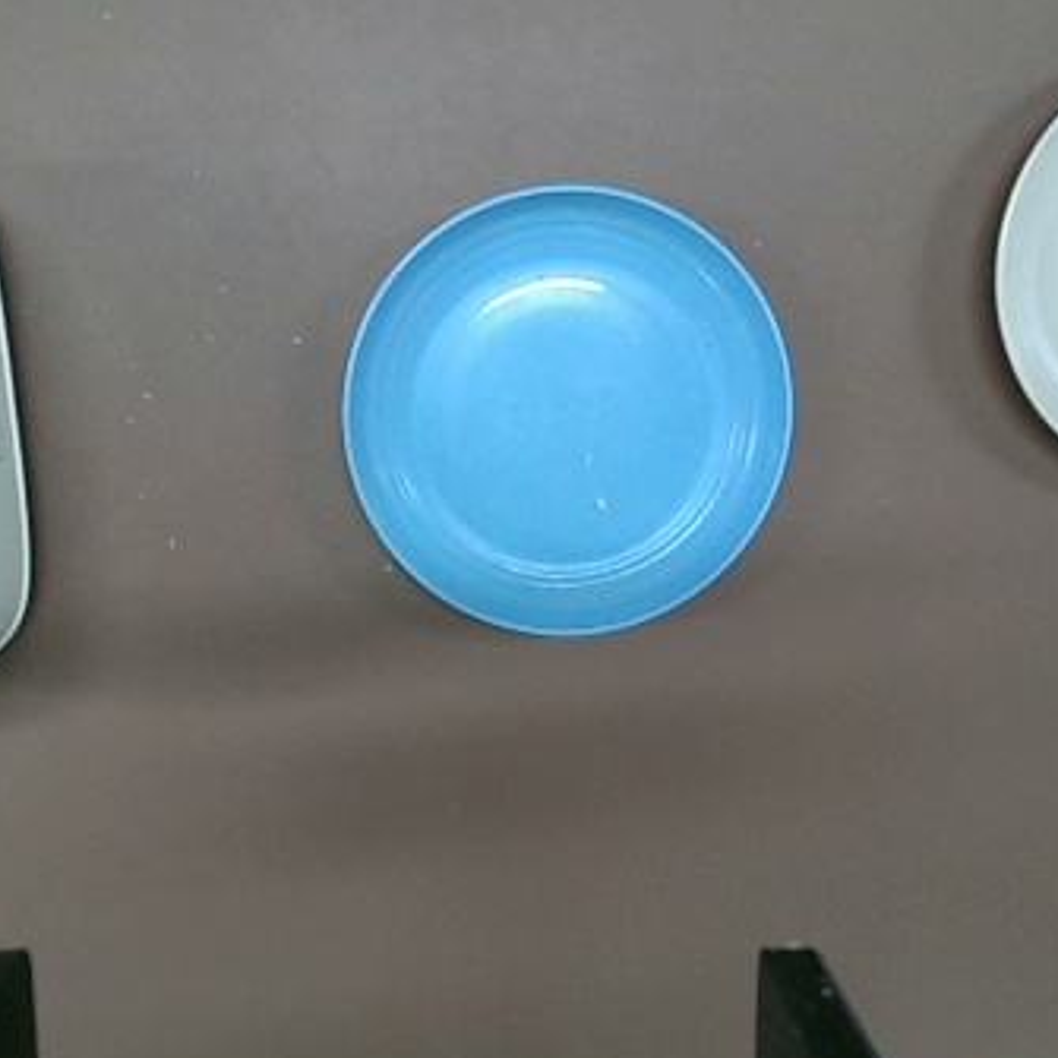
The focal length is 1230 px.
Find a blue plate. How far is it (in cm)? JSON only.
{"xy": [570, 371], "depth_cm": 55.4}
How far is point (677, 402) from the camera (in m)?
0.556
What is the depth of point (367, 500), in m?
0.543
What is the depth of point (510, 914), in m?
0.603
